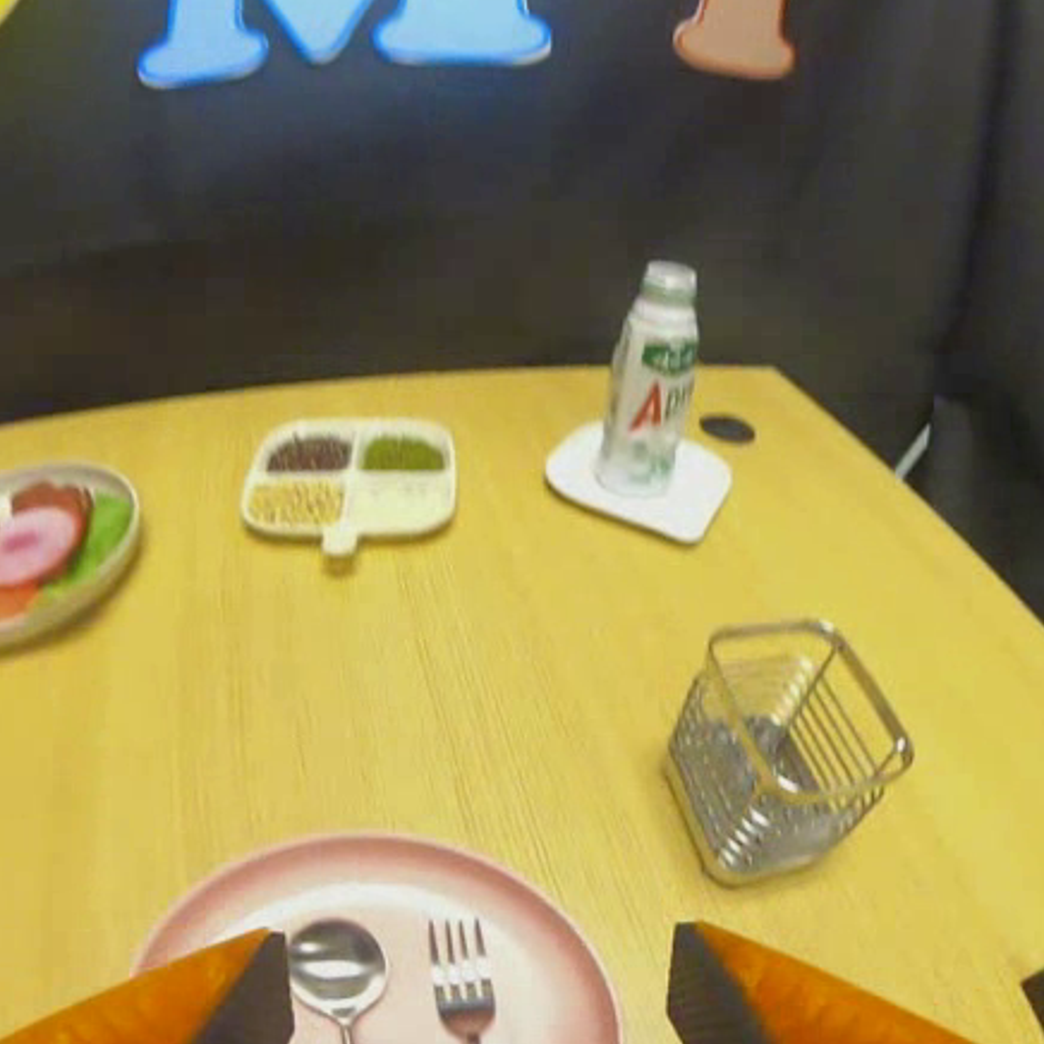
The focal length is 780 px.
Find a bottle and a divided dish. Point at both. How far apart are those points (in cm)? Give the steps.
Bottle: at (650, 384), depth ≈ 54.1 cm
Divided dish: at (350, 480), depth ≈ 55.0 cm
Difference across the image ≈ 23.3 cm
Depth difference = 55.0 − 54.1 = 0.9 cm
Distance = √(difference across the image² + depth difference²) = √(23.3² + 0.9²) = 23.3 cm
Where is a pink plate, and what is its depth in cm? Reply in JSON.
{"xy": [554, 975], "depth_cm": 28.0}
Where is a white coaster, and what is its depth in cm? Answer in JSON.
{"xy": [618, 489], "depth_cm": 58.7}
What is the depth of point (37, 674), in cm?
39.6
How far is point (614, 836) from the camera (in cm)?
34.7
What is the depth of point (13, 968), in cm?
26.0
